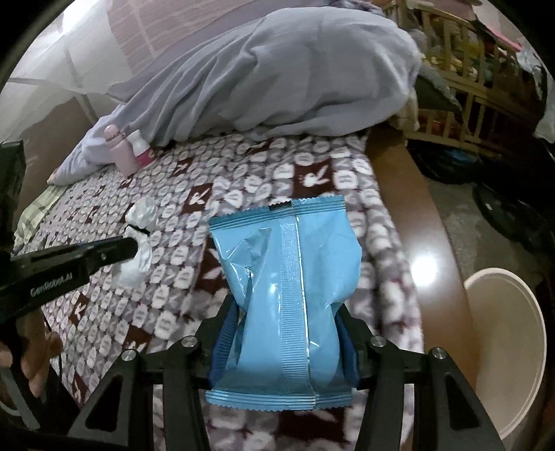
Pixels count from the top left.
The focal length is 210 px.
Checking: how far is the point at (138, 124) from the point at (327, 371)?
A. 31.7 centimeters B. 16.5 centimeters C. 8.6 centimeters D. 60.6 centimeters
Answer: D
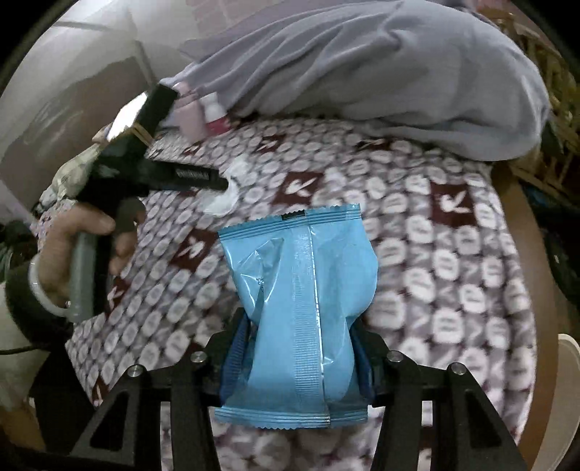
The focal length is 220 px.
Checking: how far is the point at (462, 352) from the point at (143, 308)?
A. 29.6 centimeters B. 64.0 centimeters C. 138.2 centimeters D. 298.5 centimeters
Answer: A
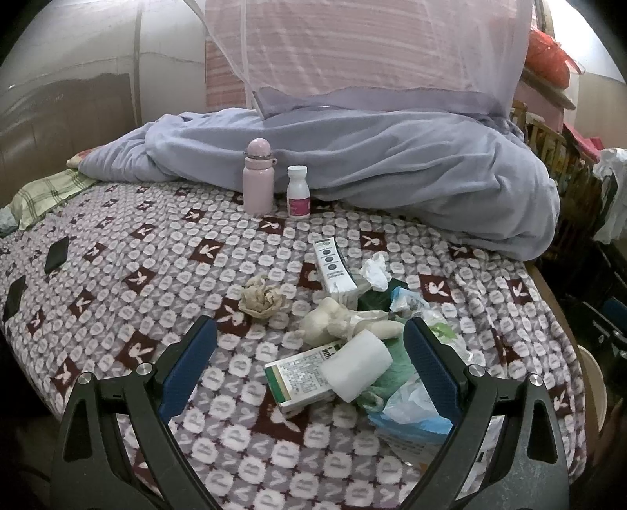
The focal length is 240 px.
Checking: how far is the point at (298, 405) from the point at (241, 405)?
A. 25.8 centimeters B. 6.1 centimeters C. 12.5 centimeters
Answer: B
